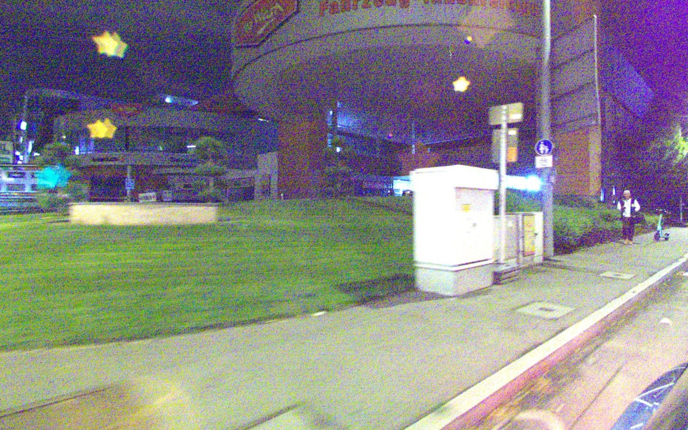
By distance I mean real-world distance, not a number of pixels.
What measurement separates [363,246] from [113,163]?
4924cm

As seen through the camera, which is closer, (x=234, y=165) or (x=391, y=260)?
(x=391, y=260)

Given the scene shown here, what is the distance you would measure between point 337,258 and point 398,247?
7.28 ft

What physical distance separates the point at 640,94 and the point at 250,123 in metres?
46.7

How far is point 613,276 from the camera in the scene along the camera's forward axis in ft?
25.5

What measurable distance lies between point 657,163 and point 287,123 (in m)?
36.8

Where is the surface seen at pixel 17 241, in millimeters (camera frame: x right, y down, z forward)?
(-5170, 407, 6095)

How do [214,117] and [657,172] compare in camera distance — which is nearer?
[657,172]

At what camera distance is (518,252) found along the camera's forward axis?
8.75 m

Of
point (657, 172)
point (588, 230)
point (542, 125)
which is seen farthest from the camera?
point (657, 172)

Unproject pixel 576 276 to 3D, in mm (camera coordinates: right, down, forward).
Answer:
(4308, 1099, 7590)

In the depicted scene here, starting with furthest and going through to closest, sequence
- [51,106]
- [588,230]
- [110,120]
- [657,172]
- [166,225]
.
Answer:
[51,106] → [110,120] → [657,172] → [588,230] → [166,225]

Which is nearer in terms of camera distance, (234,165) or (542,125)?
(542,125)

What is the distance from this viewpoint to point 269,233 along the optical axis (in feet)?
26.4

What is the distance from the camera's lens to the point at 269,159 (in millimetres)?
52628

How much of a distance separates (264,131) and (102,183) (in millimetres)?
25792

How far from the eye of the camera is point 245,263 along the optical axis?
20.4 ft

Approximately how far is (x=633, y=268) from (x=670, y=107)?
31.7m

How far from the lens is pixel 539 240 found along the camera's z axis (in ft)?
30.8

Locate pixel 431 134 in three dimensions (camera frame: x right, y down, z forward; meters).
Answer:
(12.56, -11.15, 57.36)

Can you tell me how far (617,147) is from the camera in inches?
1474

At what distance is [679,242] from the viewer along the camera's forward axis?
583 inches

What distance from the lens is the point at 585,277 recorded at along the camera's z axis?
24.9ft
